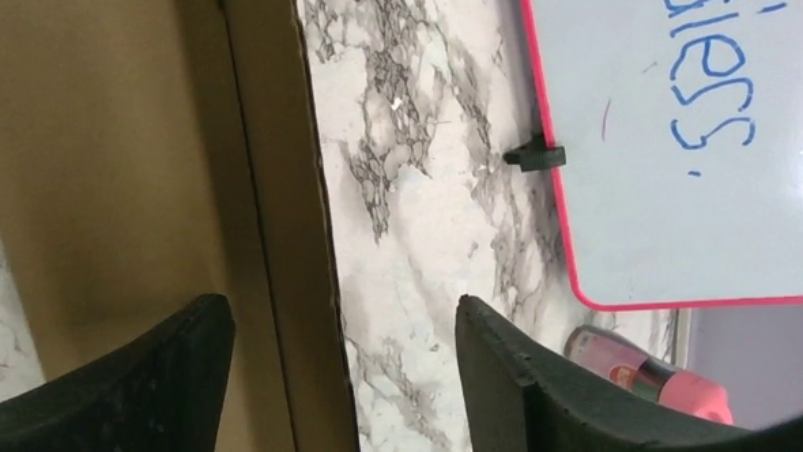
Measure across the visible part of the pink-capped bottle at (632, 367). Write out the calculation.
True span ≈ 13.3 cm
Edges: (569, 336), (732, 416)
Span in pixels = √((732 - 569)² + (416 - 336)²) = 182 px
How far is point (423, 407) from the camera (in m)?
0.46
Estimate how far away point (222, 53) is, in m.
0.14
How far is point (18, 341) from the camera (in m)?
0.31
